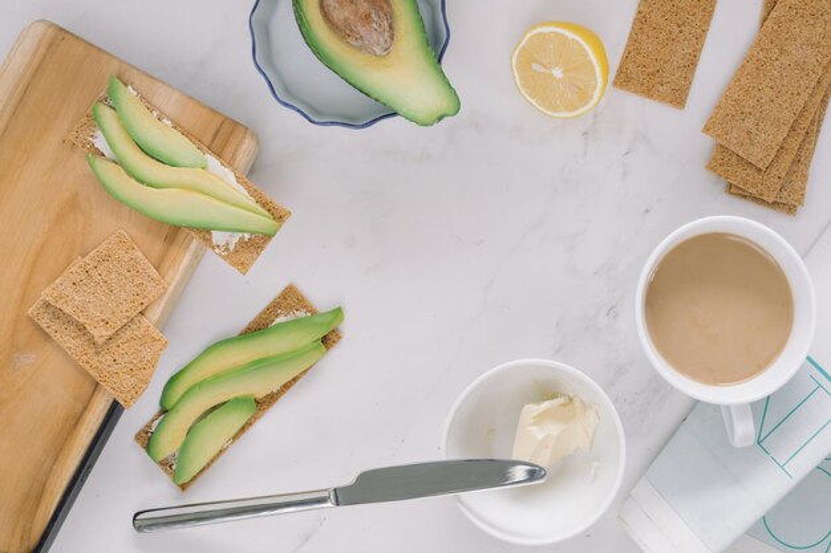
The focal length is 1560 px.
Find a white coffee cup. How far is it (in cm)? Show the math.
Position in the image: (778, 368)
Endpoints: (733, 216), (741, 444)
Size in pixels = √((741 - 733)² + (444 - 216)²) = 228 px
True size ≈ 11.4 cm
Depth = focal length × true size / size in pixels = 1560 × 11.4 / 228 = 78.0 cm
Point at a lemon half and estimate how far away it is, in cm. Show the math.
Position in the image: (560, 68)
Endpoints: (525, 35), (598, 102)
Size in pixels = √((598 - 525)² + (102 - 35)²) = 99 px
True size ≈ 5.2 cm
Depth = focal length × true size / size in pixels = 1560 × 5.2 / 99 = 81.9 cm
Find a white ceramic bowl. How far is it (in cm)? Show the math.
Position in the image: (564, 479)
Endpoints: (493, 369), (576, 533)
Size in pixels = √((576 - 493)² + (533 - 369)²) = 184 px
True size ≈ 9.6 cm
Depth = focal length × true size / size in pixels = 1560 × 9.6 / 184 = 81.4 cm
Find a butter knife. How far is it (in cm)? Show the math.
Position in the image: (352, 495)
Endpoints: (133, 523), (539, 467)
Size in pixels = √((539 - 133)² + (523 - 467)²) = 410 px
True size ≈ 21.3 cm
Depth = focal length × true size / size in pixels = 1560 × 21.3 / 410 = 81.0 cm
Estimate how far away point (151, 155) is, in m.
0.819
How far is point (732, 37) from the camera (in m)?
0.827
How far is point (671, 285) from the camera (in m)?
0.791
